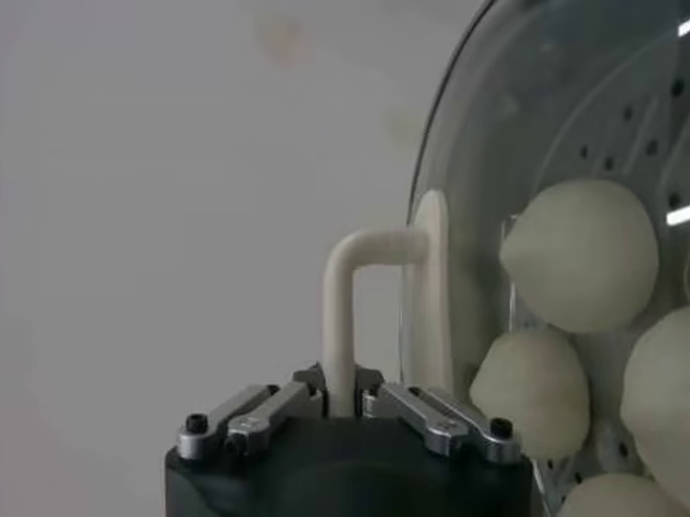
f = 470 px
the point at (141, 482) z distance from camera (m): 0.462
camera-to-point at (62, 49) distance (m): 0.618
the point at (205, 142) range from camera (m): 0.592
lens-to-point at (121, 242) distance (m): 0.538
